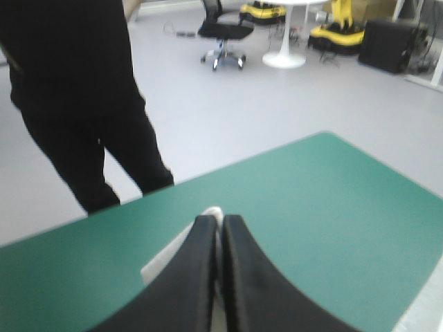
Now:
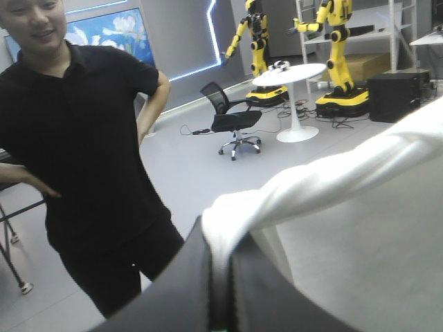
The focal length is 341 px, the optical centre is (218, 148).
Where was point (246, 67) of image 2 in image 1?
out of view
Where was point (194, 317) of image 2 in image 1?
on the gripper
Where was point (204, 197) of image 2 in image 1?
[176, 101]
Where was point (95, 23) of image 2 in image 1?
out of view
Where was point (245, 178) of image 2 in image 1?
[221, 92]
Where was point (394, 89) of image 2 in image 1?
[390, 36]
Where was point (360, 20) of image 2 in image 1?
out of view
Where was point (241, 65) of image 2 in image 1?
out of view
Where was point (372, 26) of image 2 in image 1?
out of view
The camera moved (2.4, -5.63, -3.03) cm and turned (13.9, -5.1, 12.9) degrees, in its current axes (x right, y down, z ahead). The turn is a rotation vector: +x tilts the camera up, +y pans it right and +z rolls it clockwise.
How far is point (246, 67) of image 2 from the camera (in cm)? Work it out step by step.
Same point in image 1: out of view, so can't triangulate
Estimated depth ≈ 525.2 cm
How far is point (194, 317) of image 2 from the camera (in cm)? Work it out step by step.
Same point in image 1: it moves with the camera, so can't triangulate
Estimated depth ≈ 6.2 cm
